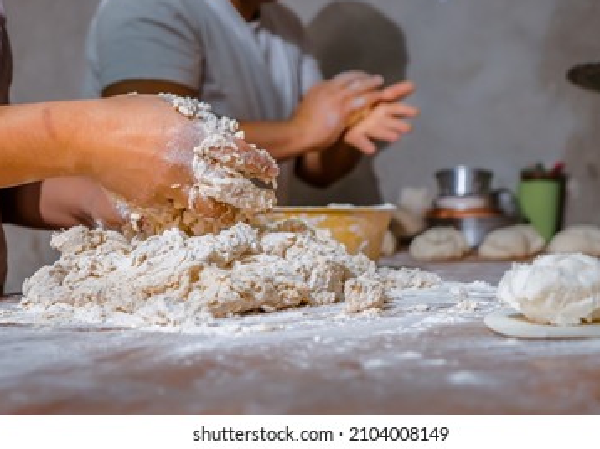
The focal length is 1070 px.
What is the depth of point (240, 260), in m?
0.939
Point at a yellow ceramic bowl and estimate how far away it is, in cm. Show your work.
Position in the image: (346, 223)
Edge pixels: (274, 210), (386, 232)
Apparent size = sqrt((386 - 274)**2 + (232 - 210)**2) = 114 px
True size ~ 12.7 cm
Depth = focal length * true size / apparent size = 1070 * 12.7 / 114 = 119.2 cm
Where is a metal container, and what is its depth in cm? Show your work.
Position in the image: (463, 181)
Edge pixels: (438, 181), (491, 180)
Apparent size = sqrt((491 - 438)**2 + (181 - 180)**2) = 53 px
True size ~ 9.1 cm
Depth = focal length * true size / apparent size = 1070 * 9.1 / 53 = 183.7 cm
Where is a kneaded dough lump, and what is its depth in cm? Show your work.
Position in the image: (206, 275)
Edge pixels: (25, 282), (434, 275)
Apparent size = sqrt((434 - 25)**2 + (282 - 275)**2) = 409 px
True size ~ 35.7 cm
Depth = focal length * true size / apparent size = 1070 * 35.7 / 409 = 93.4 cm
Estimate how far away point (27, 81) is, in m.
1.905
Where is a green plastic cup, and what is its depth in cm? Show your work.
Position in the image: (542, 205)
Edge pixels: (535, 180), (550, 238)
Apparent size = sqrt((550 - 535)**2 + (238 - 180)**2) = 60 px
True size ~ 10.6 cm
Depth = focal length * true size / apparent size = 1070 * 10.6 / 60 = 189.0 cm
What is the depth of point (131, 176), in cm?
89.8
